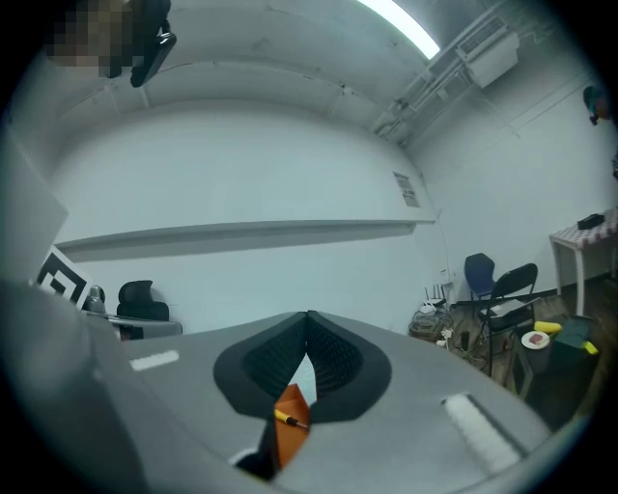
Camera distance of the surface at column 415, row 288 (centimetres)? 153
Let me know the depth of the surface at column 258, row 215. Report lengths in centimetres. 95
How far off is the surface at column 216, row 276 from the surface at column 308, row 268 (centimetres)? 68
Camera distance of the surface at column 418, row 280 (centimetres)? 158
please estimate depth for the surface at column 356, row 139
Report lengths in centimetres. 165
What distance separates the surface at column 308, row 268 from the camera (centimetres)? 114
